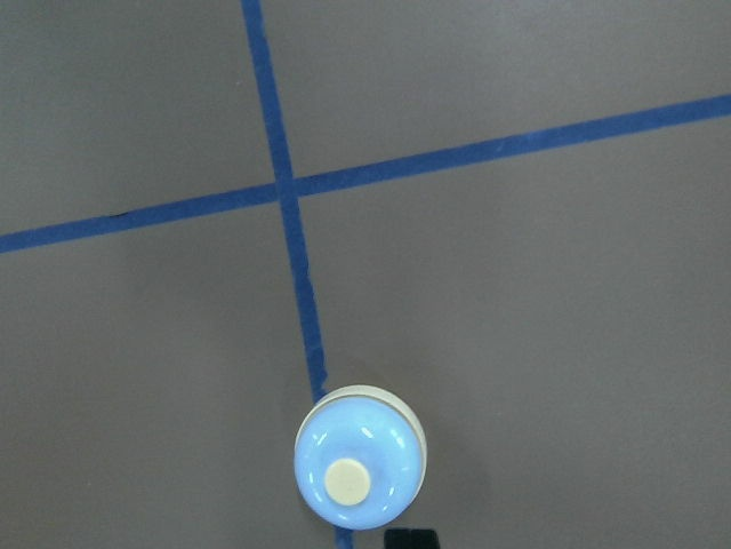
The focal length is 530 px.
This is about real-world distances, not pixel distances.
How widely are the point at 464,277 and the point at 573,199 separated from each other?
0.06 metres

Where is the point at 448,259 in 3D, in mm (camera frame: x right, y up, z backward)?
(41, 7, -261)

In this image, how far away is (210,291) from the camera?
0.28m

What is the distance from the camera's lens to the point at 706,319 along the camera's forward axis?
0.25 metres

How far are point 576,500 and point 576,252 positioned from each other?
0.12 metres

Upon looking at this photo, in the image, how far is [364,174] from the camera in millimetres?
265

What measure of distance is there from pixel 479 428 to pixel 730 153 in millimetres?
176

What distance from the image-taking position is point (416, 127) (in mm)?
263

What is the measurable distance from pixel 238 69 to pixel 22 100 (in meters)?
0.12

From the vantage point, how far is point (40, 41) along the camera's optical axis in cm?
28.6

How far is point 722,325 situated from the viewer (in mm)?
247

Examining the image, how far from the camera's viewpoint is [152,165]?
0.28 meters

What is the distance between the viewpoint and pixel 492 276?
25.9 centimetres

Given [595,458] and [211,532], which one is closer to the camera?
[595,458]

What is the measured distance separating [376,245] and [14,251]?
0.20 metres

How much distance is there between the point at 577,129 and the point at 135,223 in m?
0.23

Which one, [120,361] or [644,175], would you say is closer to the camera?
[644,175]

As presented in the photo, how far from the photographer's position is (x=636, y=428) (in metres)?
0.25

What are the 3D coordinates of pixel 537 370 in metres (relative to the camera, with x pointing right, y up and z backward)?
(0.084, -0.047, -0.257)

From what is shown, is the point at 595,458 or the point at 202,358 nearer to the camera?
the point at 595,458

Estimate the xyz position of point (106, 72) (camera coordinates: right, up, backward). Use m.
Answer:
(-0.138, 0.107, -0.281)
